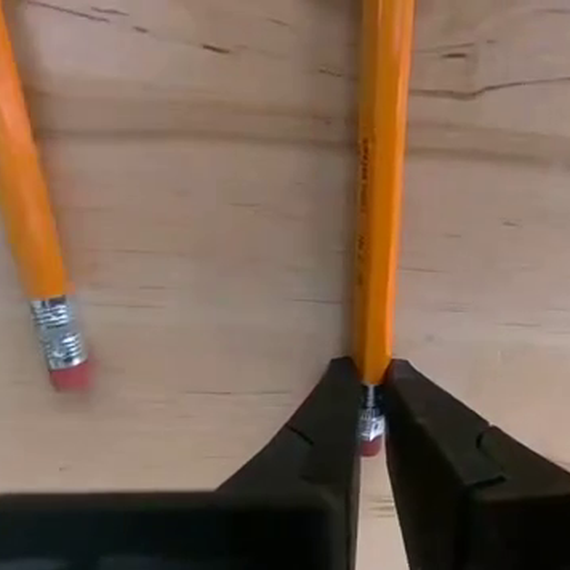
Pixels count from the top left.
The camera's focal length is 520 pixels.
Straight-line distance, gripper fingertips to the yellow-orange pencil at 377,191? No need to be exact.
4 cm.

